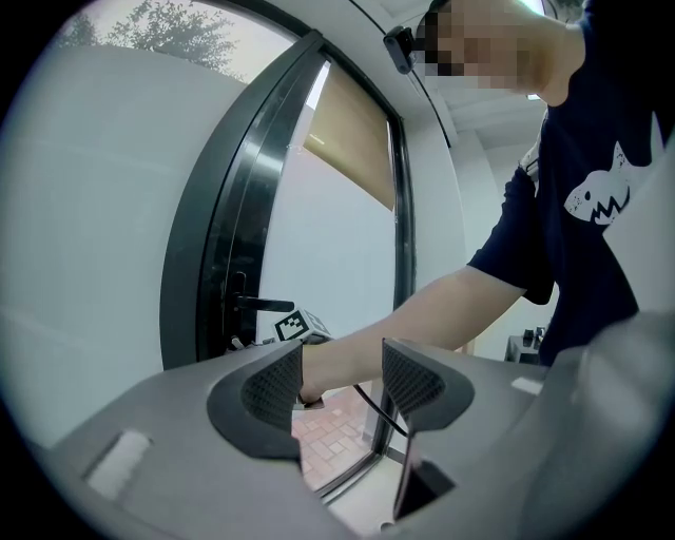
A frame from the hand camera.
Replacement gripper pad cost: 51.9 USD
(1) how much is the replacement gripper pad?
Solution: The replacement gripper pad costs 51.9 USD.
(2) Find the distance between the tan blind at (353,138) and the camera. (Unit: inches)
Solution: 23.8
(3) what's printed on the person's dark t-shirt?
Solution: It has a white cartoon shark with jagged teeth on it.
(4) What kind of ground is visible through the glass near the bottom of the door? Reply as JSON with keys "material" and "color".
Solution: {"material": "brick paving", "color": "reddish"}
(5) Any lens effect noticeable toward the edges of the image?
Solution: Yes, it's a fisheye-style view with curved distortion and dark vignetted corners.
